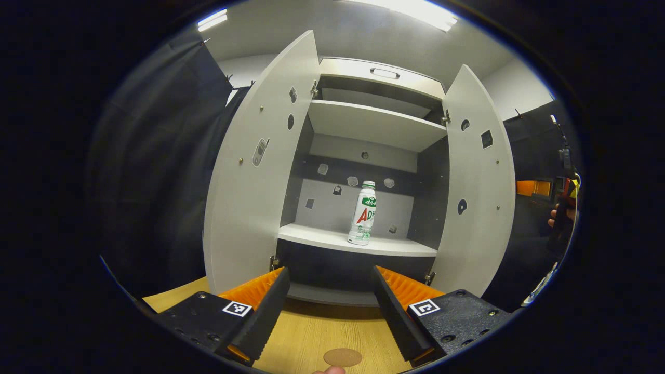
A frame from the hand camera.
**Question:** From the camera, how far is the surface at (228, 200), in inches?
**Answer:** 7.2

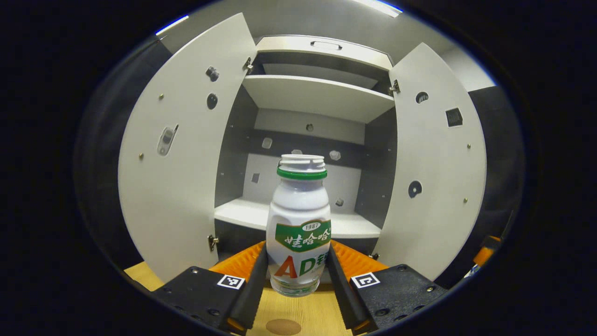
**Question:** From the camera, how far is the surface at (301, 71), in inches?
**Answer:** 18.7

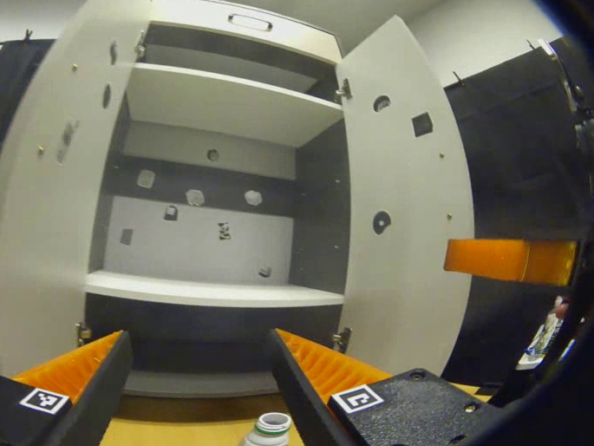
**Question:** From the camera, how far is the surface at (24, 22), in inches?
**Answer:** 16.4

